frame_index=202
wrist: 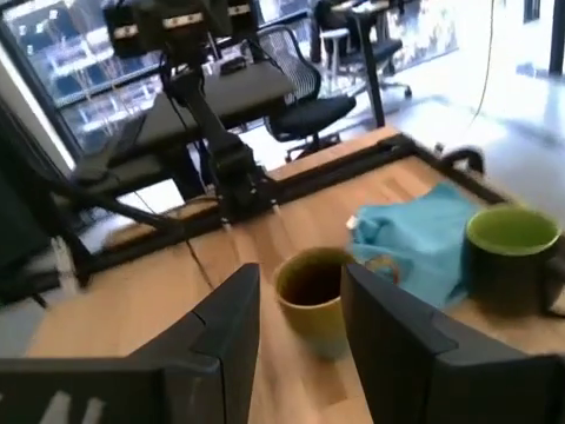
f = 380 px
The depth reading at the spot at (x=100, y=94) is 134 inches.
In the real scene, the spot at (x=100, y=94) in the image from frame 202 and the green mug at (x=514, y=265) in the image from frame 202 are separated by 147 inches, point to point.
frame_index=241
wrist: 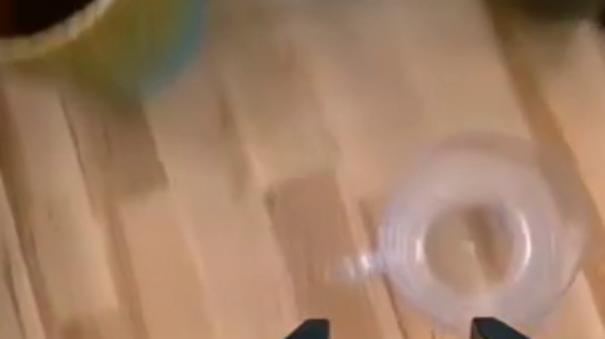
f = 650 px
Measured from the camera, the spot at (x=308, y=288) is 13 inches away.
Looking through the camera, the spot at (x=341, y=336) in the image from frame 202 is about 17 inches away.
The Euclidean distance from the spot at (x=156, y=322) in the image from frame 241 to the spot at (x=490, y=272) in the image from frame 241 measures 7 inches.
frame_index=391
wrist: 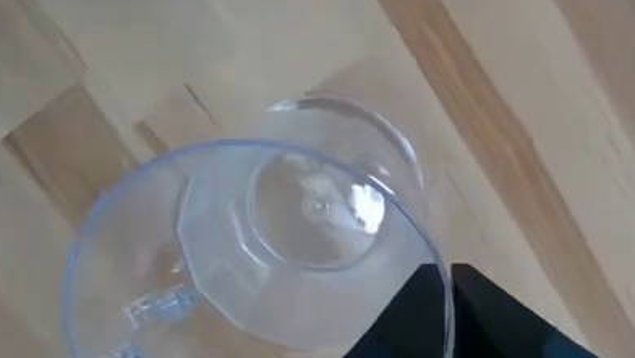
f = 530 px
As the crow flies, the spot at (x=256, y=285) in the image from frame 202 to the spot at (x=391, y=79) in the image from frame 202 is 166 inches.
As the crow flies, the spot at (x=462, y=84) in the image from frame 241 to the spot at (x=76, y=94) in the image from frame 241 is 8 inches.
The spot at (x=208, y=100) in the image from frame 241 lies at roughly 14 inches from the camera.
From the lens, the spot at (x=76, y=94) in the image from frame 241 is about 14 inches away.
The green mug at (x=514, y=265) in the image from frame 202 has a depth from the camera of 15 inches.
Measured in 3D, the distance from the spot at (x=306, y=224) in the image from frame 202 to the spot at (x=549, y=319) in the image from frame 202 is 16 inches.
